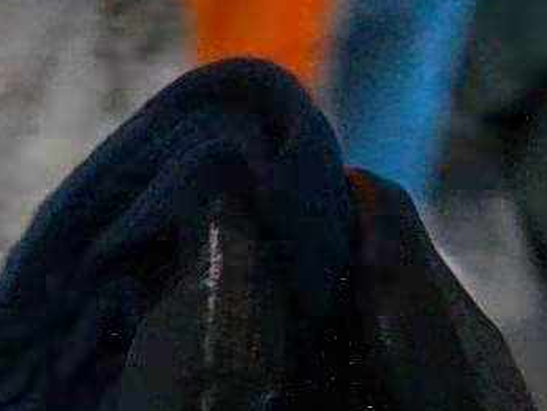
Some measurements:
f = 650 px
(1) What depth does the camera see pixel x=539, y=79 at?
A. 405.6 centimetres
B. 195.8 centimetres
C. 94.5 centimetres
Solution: C. 94.5 centimetres
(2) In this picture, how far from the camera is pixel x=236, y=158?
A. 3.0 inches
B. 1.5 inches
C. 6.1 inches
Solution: A. 3.0 inches
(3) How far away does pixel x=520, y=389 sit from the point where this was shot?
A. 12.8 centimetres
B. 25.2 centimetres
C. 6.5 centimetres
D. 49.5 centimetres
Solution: C. 6.5 centimetres
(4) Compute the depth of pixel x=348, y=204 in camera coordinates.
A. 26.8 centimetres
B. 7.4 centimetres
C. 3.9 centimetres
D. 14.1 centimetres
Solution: B. 7.4 centimetres
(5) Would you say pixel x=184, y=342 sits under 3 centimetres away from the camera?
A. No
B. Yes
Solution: A. No
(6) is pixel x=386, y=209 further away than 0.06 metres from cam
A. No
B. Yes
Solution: B. Yes
